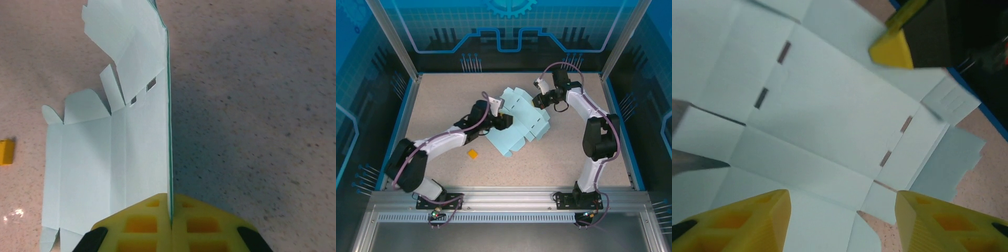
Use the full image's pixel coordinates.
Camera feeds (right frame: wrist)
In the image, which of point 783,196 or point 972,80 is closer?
point 783,196

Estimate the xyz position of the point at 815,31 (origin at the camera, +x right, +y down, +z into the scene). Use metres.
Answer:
(-0.022, -0.083, 0.178)

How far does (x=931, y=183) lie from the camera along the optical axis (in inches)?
9.18

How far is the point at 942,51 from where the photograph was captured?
165mm

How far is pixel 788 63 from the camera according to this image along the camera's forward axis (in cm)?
18.0

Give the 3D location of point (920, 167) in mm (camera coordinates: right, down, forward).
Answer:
(95, 49, 241)

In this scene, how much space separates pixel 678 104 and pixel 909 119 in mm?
262

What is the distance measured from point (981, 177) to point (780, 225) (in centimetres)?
44.8

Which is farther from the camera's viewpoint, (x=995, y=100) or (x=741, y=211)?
(x=995, y=100)

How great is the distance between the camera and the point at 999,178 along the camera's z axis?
16.80 inches

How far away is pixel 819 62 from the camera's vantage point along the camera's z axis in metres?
0.19

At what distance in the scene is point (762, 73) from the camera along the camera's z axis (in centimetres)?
17.6

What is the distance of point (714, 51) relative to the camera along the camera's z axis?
0.16m

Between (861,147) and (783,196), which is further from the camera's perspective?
(861,147)

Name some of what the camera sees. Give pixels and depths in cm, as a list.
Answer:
- sheet [829, 105]: 20.2 cm

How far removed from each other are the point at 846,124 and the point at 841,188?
7.2cm

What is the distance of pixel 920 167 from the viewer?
24.1 centimetres

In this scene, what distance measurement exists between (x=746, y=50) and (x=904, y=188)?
22.0cm
